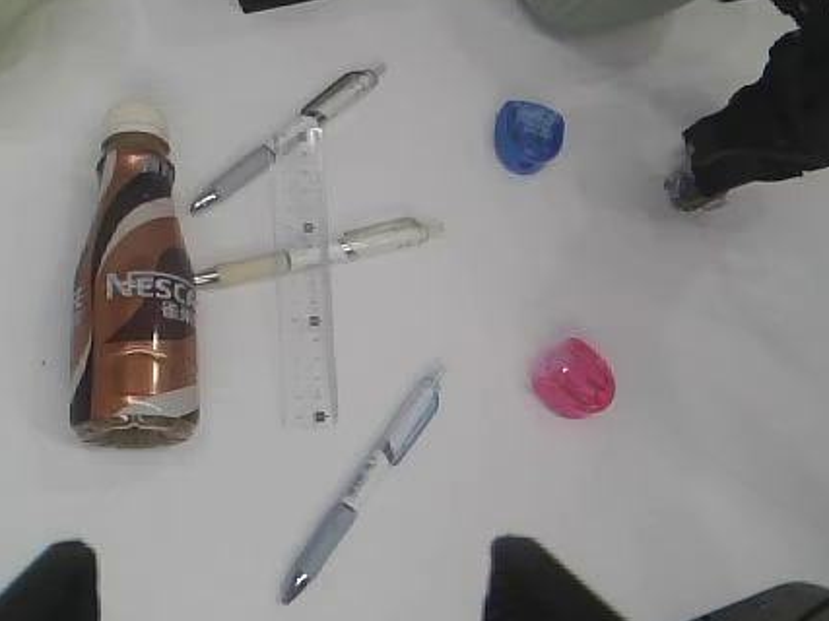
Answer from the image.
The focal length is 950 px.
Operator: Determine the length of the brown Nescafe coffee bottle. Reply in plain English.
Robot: Measured along its longest side, the brown Nescafe coffee bottle is about 0.164 m.
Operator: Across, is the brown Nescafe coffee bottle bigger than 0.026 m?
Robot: yes
